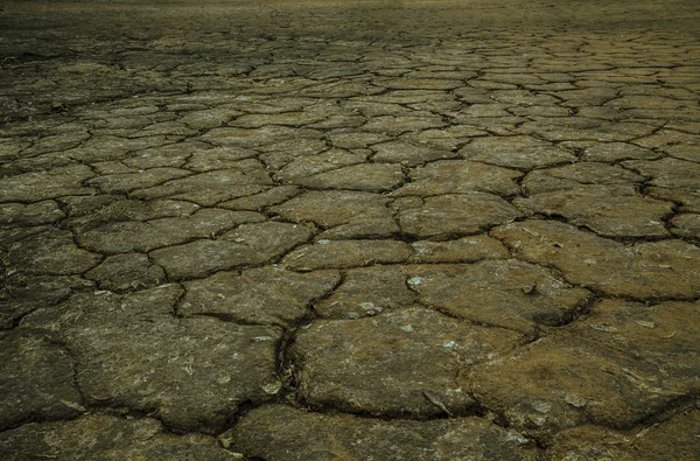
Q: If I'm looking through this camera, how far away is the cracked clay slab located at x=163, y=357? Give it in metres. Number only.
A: 1.68
